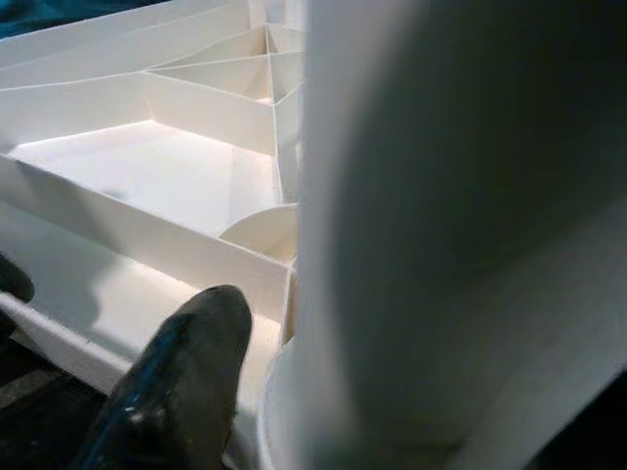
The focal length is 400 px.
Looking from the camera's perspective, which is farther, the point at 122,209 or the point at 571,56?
the point at 122,209

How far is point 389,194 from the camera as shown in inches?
2.48

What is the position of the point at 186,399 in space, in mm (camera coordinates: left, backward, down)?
(20, -63, 27)

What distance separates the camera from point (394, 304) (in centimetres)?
7.2

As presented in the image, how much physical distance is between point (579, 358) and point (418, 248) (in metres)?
0.040

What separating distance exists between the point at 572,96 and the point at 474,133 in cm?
2.1

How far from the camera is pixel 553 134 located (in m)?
0.064

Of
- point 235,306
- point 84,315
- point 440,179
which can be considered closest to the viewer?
point 440,179

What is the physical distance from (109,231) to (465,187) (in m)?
0.182

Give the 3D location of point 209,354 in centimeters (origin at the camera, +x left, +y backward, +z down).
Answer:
(1.9, -7.2, 2.3)

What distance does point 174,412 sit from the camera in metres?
0.060

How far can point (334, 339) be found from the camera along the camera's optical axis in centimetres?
7.9

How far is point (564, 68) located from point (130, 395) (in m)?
0.094

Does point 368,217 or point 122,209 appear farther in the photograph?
point 122,209

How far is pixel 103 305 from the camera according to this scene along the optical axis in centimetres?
18.0

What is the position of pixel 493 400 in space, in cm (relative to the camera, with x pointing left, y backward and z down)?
(-3.6, -7.9, 3.5)

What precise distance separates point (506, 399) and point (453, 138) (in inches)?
2.13

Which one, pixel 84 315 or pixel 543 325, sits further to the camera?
pixel 84 315

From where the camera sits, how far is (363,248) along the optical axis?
68 millimetres

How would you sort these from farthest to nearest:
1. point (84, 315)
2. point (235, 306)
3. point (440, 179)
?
1. point (84, 315)
2. point (235, 306)
3. point (440, 179)

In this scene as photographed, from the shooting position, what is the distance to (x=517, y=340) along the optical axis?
0.076 meters

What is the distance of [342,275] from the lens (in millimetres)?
72
